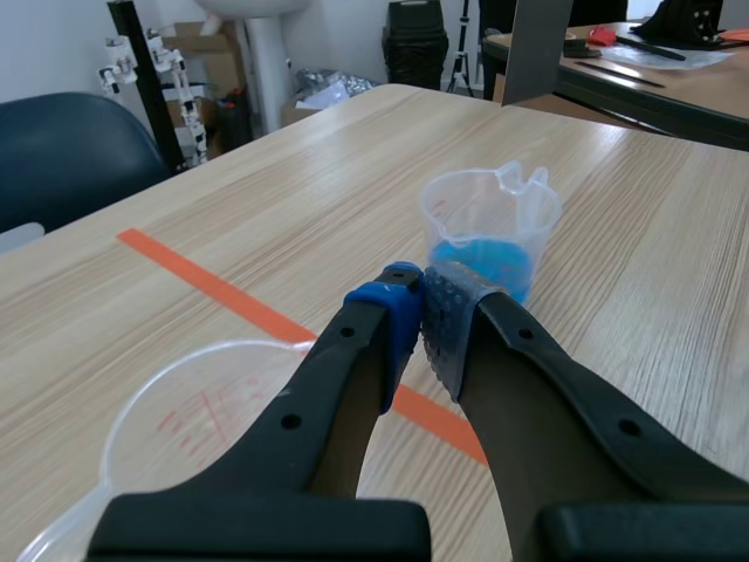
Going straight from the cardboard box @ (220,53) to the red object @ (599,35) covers 1799 mm.
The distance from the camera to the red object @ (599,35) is 971 mm.
